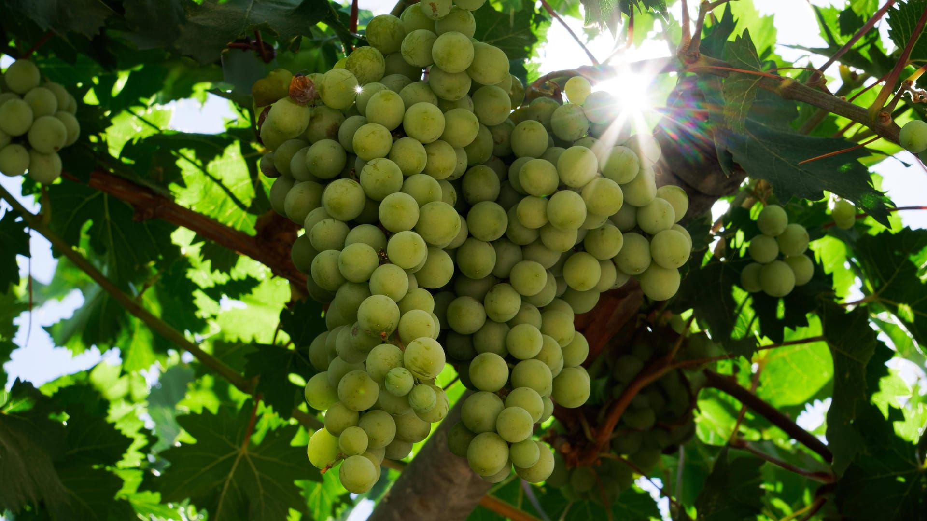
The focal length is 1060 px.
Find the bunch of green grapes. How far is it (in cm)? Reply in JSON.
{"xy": [639, 417], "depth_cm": 61.6}
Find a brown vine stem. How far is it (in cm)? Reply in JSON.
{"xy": [195, 224], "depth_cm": 59.6}
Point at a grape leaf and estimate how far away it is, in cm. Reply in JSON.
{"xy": [846, 377], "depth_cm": 57.6}
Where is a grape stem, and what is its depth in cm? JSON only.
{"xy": [767, 413], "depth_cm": 62.4}
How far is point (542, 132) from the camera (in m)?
0.43
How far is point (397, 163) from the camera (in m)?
0.40
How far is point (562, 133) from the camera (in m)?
0.43
